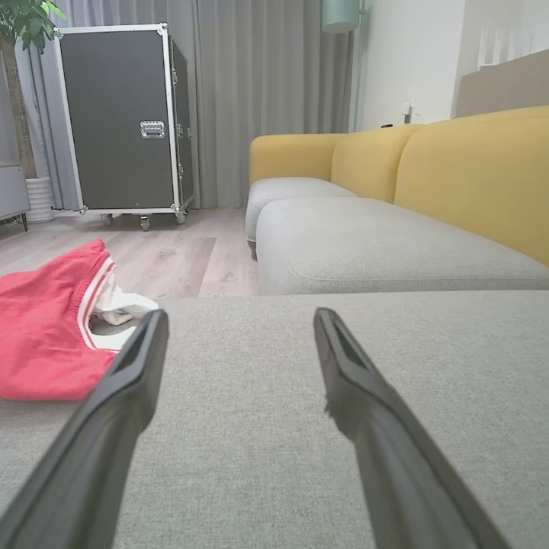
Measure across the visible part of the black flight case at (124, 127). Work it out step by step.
Physical size: about 118.2 cm
Edges: (119, 26), (130, 214)
Size in the image = sqrt((130 - 119)^2 + (214 - 26)^2) = 188 px
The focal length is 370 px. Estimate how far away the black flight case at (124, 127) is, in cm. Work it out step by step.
Depth = focal length * physical size / size in the image = 370 * 118.2 / 188 = 232.6 cm
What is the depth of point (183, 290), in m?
1.612
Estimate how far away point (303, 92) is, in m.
3.495
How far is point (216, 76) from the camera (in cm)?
343.4
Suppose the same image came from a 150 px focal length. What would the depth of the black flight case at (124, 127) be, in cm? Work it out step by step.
Depth = focal length * physical size / size in the image = 150 * 118.2 / 188 = 94.3 cm
